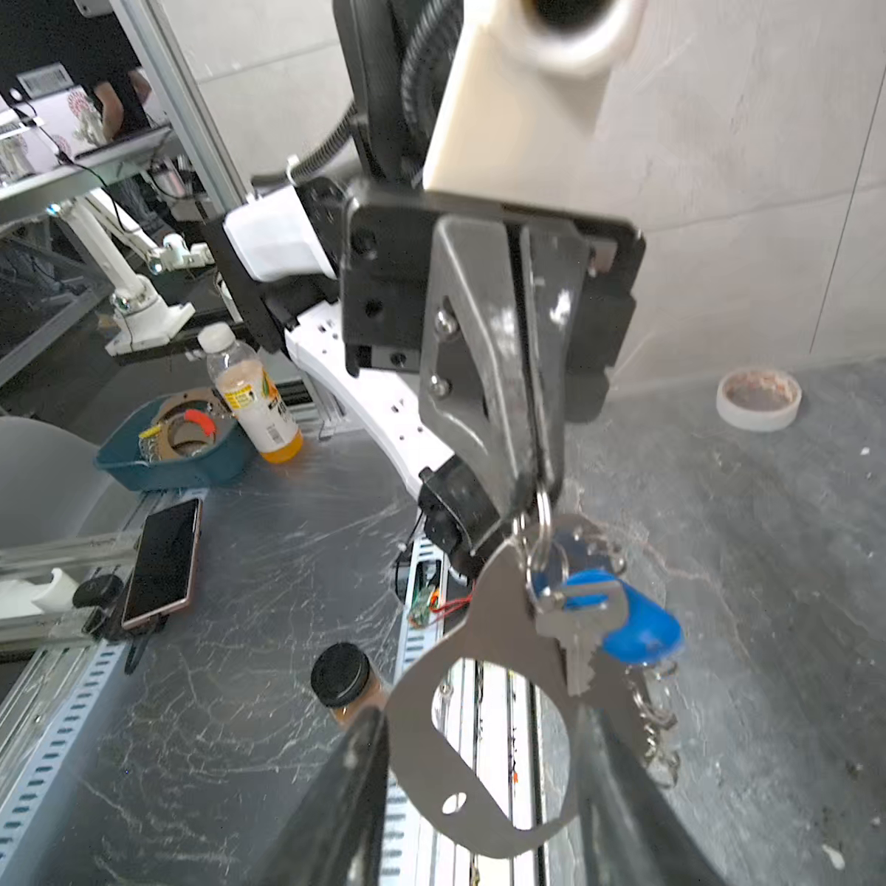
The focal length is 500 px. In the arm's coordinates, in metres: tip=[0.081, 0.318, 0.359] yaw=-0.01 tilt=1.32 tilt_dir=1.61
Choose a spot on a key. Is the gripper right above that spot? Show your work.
Key: at (579, 624)
Spot straight below the gripper: below the image
Error right in the image ≈ 0.022 m
Error up in the image ≈ 0.026 m
Image right, in the arm's axes = (cos(yaw), sin(yaw)) = (cos(-0.01), sin(-0.01)) = (1.000, -0.010)
Image up, in the arm's axes = (-sin(yaw), cos(yaw)) = (0.010, 1.000)
Move = error right × image right + error up × image up = 0.022 × (1.000, -0.010) + 0.026 × (0.010, 1.000) = (0.022, 0.026) m
Goal = tip + move = (0.081, 0.318) + (0.022, 0.026) = (0.103, 0.344) m
Length of the move = √(0.022² + 0.026²) = 0.034 m
Lined up (within 0.02 m)? 0.034 ≥ 0.02, so no
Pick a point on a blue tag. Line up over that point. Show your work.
Blue tag: at (645, 624)
Spot straight below the gripper: below the image
Error right in the image ≈ 0.039 m
Error up in the image ≈ 0.027 m
Image right, in the arm's axes = (cos(yaw), sin(yaw)) = (cos(-0.01), sin(-0.01)) = (1.000, -0.010)
Image up, in the arm's axes = (-sin(yaw), cos(yaw)) = (0.010, 1.000)
Move = error right × image right + error up × image up = 0.039 × (1.000, -0.010) + 0.027 × (0.010, 1.000) = (0.039, 0.027) m
Goal = tip + move = (0.081, 0.318) + (0.039, 0.027) = (0.120, 0.345) m
Length of the move = √(0.039² + 0.027²) = 0.047 m
Lined up to begin with (within 0.02 m)? 0.047 ≥ 0.02, so no
